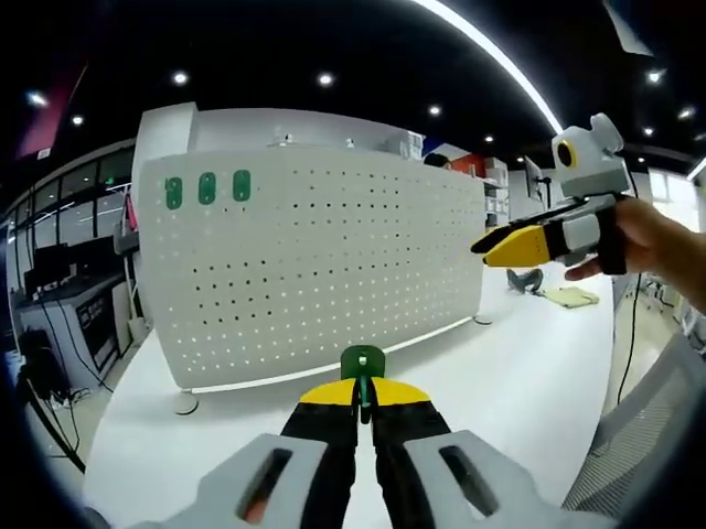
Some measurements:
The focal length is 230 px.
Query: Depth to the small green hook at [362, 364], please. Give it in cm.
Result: 11.9 centimeters
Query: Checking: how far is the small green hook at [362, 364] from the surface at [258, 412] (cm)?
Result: 26.2 centimeters
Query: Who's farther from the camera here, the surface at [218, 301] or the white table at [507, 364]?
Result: the white table at [507, 364]
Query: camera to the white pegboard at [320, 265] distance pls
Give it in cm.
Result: 35.3 centimeters
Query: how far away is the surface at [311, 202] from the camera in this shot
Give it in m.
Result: 0.330 meters
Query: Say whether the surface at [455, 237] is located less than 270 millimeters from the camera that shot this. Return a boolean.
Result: false
